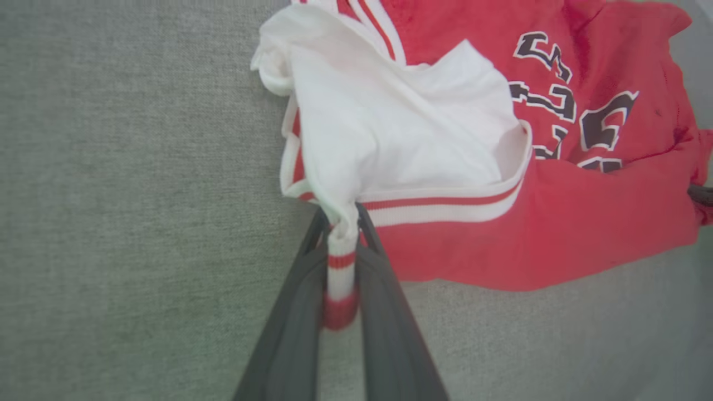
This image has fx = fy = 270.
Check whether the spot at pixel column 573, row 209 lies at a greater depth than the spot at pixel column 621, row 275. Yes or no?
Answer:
No
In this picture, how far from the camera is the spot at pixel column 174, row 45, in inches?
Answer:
4.7 inches, roughly.
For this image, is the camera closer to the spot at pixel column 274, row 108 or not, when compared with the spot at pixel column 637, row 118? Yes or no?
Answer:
Yes
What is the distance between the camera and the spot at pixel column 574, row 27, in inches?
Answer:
Depth: 8.3 inches.
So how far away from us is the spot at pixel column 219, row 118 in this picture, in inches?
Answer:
About 4.8 inches.
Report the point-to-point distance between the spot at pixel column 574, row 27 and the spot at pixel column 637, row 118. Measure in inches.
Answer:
Close to 3.5 inches.
